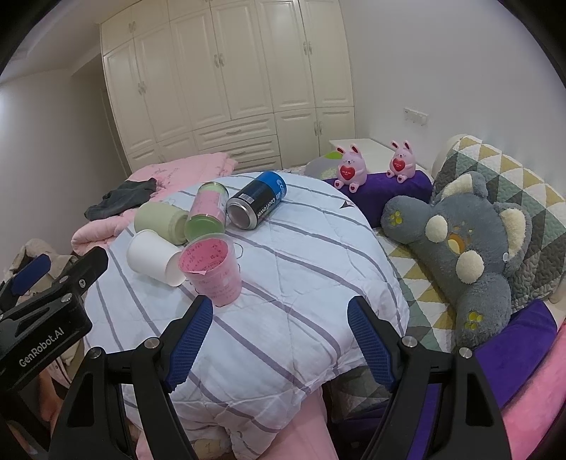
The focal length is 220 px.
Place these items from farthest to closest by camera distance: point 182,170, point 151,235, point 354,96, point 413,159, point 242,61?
point 354,96 > point 242,61 > point 182,170 > point 413,159 > point 151,235

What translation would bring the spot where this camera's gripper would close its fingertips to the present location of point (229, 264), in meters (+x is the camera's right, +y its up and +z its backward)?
(-0.052, 0.013, -0.092)

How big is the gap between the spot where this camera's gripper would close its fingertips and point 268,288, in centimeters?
12.9

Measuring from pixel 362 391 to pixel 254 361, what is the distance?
0.363 meters

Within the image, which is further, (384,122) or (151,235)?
(384,122)

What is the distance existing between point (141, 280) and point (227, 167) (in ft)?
4.190

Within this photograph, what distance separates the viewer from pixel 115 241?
41.3 centimetres

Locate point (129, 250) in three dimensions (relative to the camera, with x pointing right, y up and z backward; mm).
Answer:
(-217, -12, -263)

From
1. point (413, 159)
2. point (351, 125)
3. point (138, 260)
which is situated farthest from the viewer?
point (351, 125)

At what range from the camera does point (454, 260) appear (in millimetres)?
468

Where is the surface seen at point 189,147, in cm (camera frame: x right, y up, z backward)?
(-84.9, 90.0, -180.5)

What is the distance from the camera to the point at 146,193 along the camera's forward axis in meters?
0.962

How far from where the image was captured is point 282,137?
73.64 inches

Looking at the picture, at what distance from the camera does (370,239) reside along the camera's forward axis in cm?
30.8

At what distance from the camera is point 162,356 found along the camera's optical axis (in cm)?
6.5

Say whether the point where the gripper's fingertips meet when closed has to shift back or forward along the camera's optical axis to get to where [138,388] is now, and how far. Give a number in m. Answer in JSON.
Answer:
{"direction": "back", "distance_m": 0.081}

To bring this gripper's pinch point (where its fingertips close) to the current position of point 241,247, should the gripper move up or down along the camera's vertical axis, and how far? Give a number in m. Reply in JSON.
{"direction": "up", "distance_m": 0.029}

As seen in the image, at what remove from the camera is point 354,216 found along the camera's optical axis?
0.351 metres

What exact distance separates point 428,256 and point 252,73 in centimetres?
187.9

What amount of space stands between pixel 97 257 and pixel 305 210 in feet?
1.073

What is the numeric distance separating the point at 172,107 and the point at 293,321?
210.0 centimetres

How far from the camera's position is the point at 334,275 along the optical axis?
0.257m

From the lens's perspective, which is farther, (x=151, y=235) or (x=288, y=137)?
(x=288, y=137)

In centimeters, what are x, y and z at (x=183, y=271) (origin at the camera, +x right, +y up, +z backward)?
(-9.6, -2.9, -20.5)

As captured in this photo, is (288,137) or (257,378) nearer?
(257,378)

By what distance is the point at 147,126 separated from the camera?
5.218ft

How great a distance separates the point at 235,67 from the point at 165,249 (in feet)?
6.264
